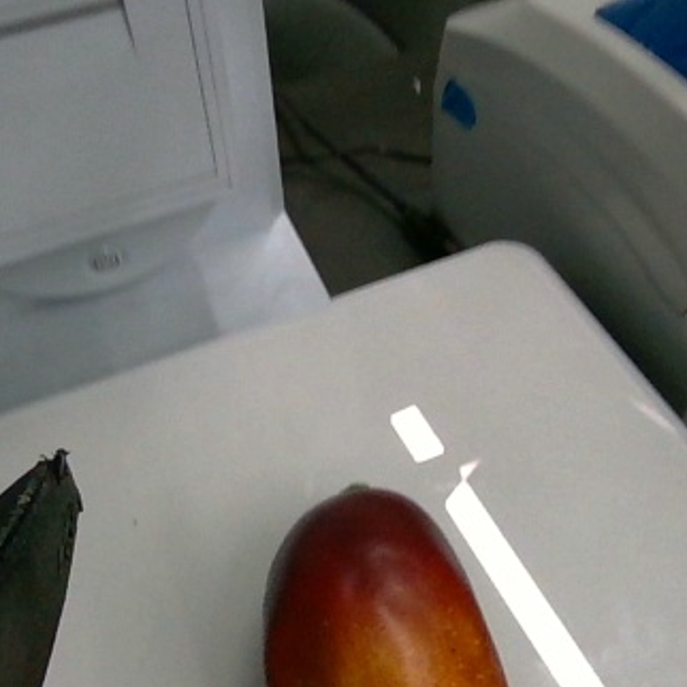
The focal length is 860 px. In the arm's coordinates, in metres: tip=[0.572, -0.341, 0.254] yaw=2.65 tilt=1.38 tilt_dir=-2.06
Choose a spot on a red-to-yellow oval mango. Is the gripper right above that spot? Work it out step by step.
Red-to-yellow oval mango: pixel (389, 643)
Going straight down, the gripper lands: below the picture
Offset right in the picture ~ -0.001 m
Offset up in the picture ~ 0.035 m
Picture right, in the arm's axes = (cos(yaw), sin(yaw)) = (cos(2.65), sin(2.65)) = (-0.882, 0.472)
Picture up, in the arm's axes = (-sin(yaw), cos(yaw)) = (-0.472, -0.882)
Move = offset right * picture right + offset up * picture up = -0.001 * (-0.882, 0.472) + 0.035 * (-0.472, -0.882) = (-0.016, -0.031) m
Goal = tip + move = (0.572, -0.341) + (-0.016, -0.031) = (0.556, -0.372) m
Length of the move = sqrt((-0.016)**2 + (-0.031)**2) = 0.035 m
Lined up (within 0.02 m)? 0.035 >= 0.02, so no
